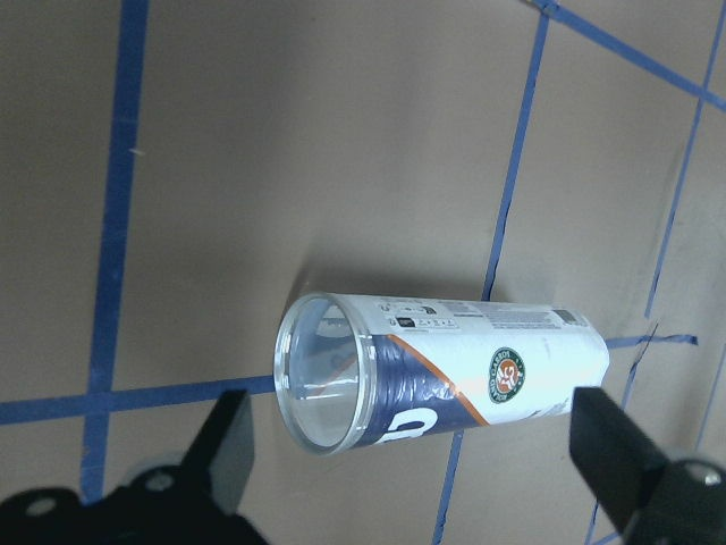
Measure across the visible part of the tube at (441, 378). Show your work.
Actual size: about 6.7 cm
Edge pixels: (441, 300), (441, 432)
Size in pixels = 432 - 300 = 132 px
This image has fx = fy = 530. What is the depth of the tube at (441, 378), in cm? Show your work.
Distance from the camera = focal length * actual size / size in pixels = 530 * 6.7 / 132 = 26.9 cm
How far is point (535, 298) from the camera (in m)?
0.403
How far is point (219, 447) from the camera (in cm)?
11.5
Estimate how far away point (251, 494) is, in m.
0.291
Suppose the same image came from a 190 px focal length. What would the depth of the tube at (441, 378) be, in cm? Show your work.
Distance from the camera = focal length * actual size / size in pixels = 190 * 6.7 / 132 = 9.6 cm
